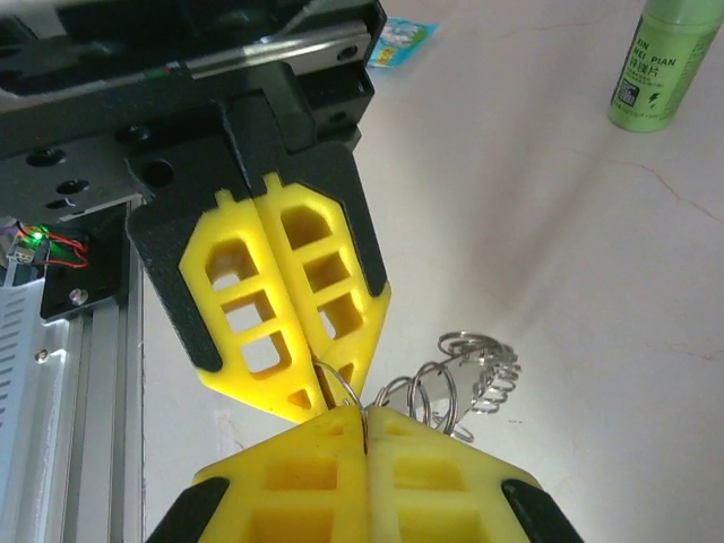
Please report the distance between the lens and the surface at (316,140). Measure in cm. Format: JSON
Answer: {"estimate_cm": 10.4}
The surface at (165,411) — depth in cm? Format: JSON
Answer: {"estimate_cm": 29.8}
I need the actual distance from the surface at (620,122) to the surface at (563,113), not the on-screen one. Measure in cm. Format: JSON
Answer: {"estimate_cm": 4.6}
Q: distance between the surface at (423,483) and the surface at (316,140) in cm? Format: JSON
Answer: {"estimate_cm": 7.6}
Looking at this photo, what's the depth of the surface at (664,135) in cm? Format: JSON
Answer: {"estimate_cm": 35.7}
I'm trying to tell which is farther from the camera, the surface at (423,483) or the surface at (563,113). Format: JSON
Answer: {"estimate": "surface at (563,113)"}
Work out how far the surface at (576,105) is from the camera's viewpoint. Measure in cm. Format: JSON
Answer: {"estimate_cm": 39.4}
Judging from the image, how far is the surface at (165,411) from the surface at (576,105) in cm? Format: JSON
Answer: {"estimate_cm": 41.6}
